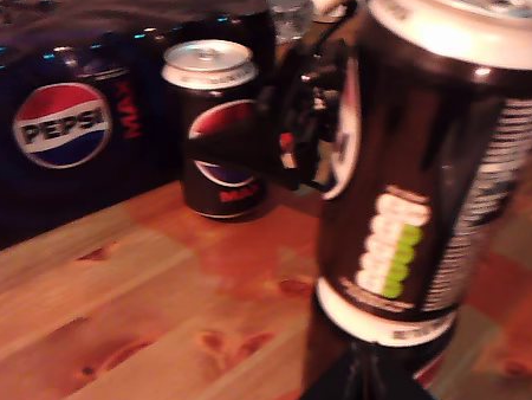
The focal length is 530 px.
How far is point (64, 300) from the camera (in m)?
0.334
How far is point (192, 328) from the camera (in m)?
0.330
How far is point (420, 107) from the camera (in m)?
0.141
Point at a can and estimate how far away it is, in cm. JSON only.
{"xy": [460, 65], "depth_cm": 13.3}
